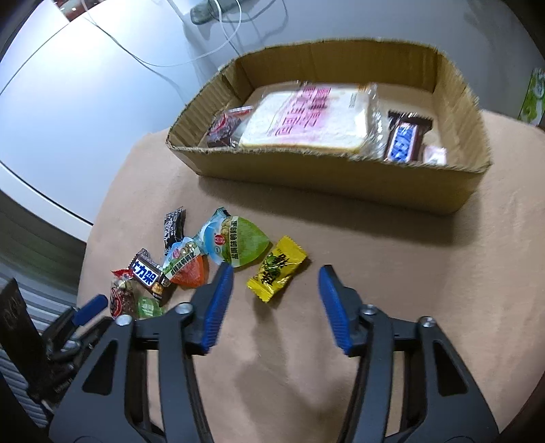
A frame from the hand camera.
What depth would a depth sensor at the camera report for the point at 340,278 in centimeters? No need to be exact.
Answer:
about 13 cm
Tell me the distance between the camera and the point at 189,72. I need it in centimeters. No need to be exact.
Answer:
about 50 cm
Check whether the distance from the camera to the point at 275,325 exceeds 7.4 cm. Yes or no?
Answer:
yes
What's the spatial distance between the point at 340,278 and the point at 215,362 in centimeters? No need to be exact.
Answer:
about 12 cm
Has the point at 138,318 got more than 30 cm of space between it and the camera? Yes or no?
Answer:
no
